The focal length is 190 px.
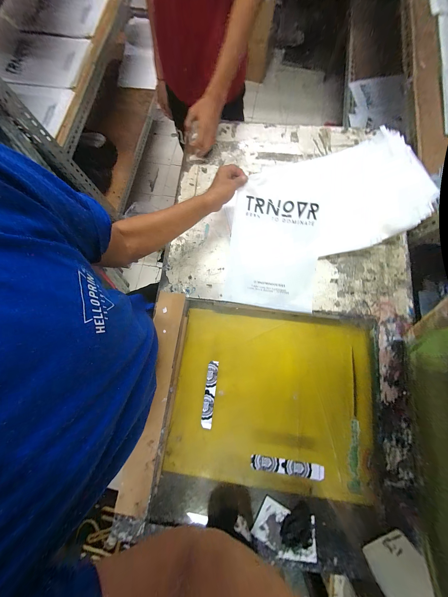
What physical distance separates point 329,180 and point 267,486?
869 mm

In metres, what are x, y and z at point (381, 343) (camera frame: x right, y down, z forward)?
(0.415, 0.118, 0.496)

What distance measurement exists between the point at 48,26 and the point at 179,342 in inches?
53.50

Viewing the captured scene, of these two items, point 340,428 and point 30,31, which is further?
point 30,31

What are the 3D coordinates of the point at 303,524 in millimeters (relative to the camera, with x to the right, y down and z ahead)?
(178, 507, 422)

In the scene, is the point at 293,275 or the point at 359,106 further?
the point at 359,106

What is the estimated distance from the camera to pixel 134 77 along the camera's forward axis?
1.235 metres

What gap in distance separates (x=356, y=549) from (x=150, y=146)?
92.32 inches

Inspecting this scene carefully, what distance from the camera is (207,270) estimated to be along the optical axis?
0.556 m

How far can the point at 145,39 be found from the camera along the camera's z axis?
1.193 m

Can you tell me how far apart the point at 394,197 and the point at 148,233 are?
0.651m

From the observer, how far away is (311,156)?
1.985 feet

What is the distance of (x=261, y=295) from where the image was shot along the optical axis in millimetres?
529

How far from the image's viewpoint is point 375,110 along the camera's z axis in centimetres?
106.1

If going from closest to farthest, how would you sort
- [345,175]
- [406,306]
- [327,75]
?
[406,306], [345,175], [327,75]

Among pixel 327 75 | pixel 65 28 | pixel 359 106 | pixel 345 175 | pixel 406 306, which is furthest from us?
pixel 327 75

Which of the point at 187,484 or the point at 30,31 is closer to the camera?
the point at 187,484

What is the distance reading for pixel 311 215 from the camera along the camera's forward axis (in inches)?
19.13

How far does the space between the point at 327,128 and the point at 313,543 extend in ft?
3.685

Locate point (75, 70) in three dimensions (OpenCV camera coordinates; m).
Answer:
(-0.572, -0.880, 0.725)

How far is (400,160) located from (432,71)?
0.323m

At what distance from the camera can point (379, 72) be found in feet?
3.947

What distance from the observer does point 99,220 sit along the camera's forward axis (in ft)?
0.848
